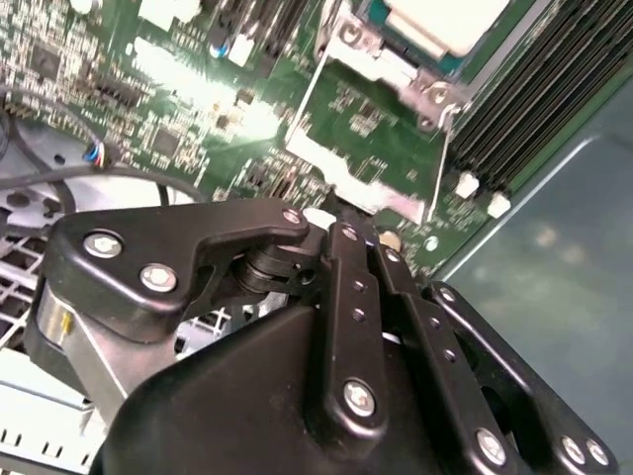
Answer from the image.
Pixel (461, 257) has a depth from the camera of 0.218 m.
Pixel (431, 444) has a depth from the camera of 0.070 m.
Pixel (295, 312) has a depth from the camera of 0.087 m.
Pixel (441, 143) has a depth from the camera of 0.187 m.
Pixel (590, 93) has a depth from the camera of 0.171 m.
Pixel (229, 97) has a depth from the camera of 0.177 m.
